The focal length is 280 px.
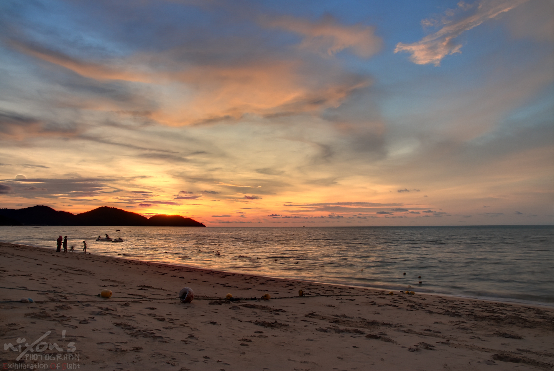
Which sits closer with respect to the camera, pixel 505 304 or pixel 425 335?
pixel 425 335

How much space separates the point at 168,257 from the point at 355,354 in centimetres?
3608

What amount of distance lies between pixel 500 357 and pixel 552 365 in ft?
3.79

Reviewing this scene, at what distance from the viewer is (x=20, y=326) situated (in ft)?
18.1

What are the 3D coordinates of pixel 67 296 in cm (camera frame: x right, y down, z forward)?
(-632, 336, 851)

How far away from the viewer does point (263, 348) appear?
640 centimetres

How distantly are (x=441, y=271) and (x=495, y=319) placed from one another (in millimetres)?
17320

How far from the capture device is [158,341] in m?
5.99

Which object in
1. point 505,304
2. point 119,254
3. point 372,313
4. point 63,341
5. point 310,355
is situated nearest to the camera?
point 63,341

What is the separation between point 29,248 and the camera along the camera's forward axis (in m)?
33.9

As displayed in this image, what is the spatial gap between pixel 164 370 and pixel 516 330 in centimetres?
1166

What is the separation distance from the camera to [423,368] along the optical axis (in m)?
6.04

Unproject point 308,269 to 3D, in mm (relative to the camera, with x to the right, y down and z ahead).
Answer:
(3164, 8441, 28172)

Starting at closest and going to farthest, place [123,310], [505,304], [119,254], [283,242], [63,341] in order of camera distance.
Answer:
1. [63,341]
2. [123,310]
3. [505,304]
4. [119,254]
5. [283,242]

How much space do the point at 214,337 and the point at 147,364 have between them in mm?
2149

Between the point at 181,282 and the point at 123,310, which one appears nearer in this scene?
the point at 123,310

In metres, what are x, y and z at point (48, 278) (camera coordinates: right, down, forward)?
(-9.35, 3.81, 11.56)

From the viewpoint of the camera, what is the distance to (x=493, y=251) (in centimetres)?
4600

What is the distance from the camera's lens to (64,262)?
2058 cm

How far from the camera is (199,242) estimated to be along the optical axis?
77250 millimetres

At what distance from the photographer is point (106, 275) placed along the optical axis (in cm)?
1543

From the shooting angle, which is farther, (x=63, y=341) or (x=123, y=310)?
(x=123, y=310)

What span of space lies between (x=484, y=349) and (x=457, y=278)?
18.4m
